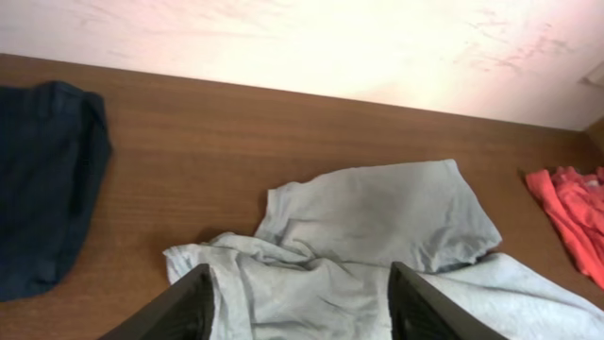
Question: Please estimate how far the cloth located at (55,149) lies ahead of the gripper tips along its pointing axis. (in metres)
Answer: ~0.218 m.

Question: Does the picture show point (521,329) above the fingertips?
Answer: No.

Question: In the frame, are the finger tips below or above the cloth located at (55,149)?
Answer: Below.

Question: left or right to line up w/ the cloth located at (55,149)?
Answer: Left.

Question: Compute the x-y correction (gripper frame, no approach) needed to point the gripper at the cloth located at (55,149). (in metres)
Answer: 0.254 m left and 0.046 m down.

